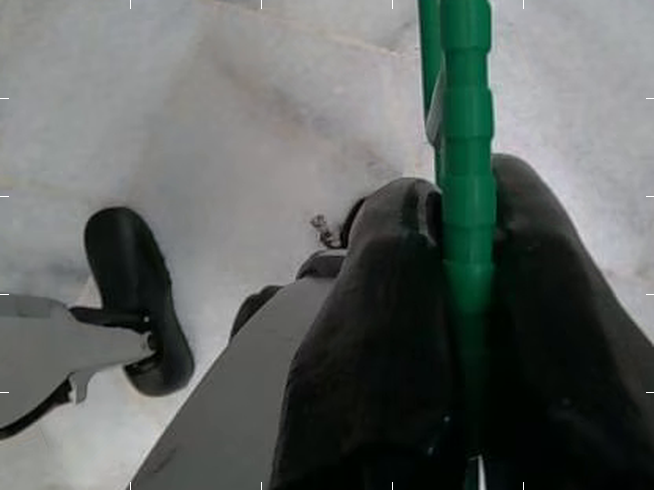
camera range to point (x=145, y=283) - 656 millimeters
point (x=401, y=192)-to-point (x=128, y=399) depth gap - 611 millimeters
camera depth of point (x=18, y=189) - 672 millimeters
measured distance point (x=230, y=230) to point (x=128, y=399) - 209 millimeters
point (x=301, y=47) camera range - 633 millimeters
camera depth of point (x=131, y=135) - 656 millimeters
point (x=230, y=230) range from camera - 661 millimeters
